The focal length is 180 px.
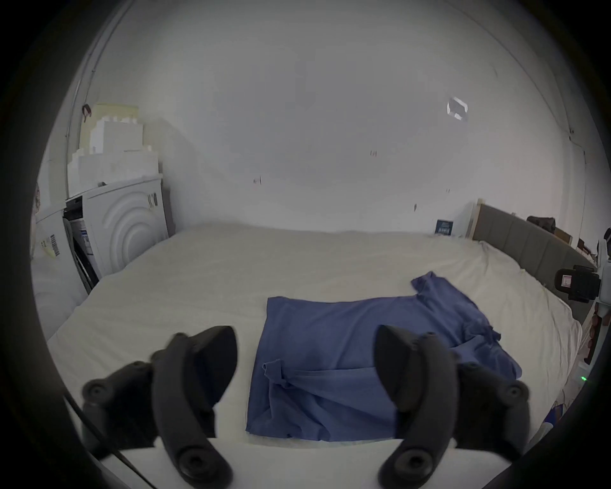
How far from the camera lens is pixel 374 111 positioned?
795 millimetres

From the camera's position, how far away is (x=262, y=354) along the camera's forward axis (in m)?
0.29

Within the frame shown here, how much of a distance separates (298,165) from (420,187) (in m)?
0.78

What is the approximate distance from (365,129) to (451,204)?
81.8 cm

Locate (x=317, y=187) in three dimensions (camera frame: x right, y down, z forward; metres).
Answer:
(0.062, -0.320, 0.976)

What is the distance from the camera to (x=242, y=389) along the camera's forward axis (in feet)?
0.74

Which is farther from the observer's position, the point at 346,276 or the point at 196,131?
the point at 196,131

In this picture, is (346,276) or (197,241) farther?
(197,241)

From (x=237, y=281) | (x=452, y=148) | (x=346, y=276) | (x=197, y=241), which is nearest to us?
(x=237, y=281)

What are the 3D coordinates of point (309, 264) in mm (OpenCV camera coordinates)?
(11, 67, 636)

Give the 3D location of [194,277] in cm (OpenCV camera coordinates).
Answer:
(-35.0, 10.2, 49.3)

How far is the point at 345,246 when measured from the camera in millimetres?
807

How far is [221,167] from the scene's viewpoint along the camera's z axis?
91.8cm

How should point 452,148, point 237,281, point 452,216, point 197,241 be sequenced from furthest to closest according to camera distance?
point 452,216
point 452,148
point 197,241
point 237,281

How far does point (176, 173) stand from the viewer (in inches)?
35.80

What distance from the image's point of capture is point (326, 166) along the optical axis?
92.8 centimetres

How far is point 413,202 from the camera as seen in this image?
1.01 m

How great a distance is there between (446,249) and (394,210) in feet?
1.31

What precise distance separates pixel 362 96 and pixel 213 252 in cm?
111.0

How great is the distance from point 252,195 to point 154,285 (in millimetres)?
716

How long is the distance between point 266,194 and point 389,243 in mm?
717

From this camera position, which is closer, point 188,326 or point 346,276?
point 188,326

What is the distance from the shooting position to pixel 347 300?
45.9 cm
